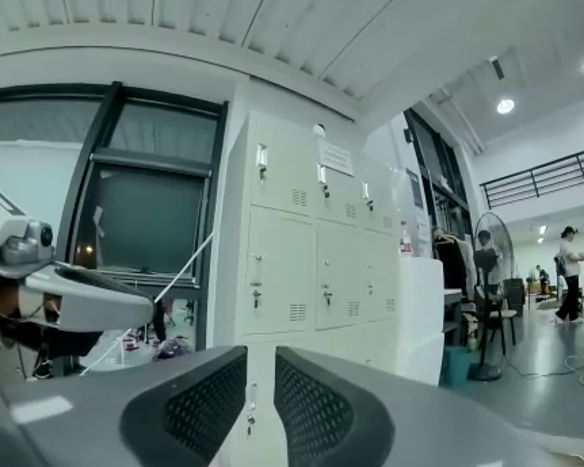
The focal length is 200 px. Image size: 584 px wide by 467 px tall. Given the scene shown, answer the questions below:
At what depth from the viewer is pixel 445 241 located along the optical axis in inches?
87.25

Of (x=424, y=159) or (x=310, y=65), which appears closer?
(x=310, y=65)

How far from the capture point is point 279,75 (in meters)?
1.46

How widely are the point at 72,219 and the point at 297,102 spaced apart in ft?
6.16

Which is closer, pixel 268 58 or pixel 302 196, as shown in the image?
pixel 302 196

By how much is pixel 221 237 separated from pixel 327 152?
657 millimetres

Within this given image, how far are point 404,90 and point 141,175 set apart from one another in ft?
7.15

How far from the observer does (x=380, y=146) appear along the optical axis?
2128 mm

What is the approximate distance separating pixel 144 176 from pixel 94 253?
0.65m

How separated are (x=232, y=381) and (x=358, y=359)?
95.3 cm

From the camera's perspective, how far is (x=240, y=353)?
0.10 meters

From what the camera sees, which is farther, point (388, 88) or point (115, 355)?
point (388, 88)

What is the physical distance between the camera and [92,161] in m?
0.94

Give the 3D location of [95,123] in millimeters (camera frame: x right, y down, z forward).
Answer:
(-1314, -802, 954)

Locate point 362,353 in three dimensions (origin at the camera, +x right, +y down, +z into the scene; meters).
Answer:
(0.338, 0.546, 0.847)

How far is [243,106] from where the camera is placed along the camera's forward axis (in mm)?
1303

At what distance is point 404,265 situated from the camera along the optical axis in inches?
43.39

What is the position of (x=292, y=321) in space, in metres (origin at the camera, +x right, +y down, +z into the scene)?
(0.005, 0.316, 0.700)

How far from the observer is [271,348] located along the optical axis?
64.1 centimetres

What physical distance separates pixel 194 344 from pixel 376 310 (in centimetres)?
123.9

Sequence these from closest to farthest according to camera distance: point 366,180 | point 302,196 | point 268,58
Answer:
point 302,196
point 366,180
point 268,58

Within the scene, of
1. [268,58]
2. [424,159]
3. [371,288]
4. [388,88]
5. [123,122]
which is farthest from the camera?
[424,159]

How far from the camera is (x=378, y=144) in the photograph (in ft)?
6.97
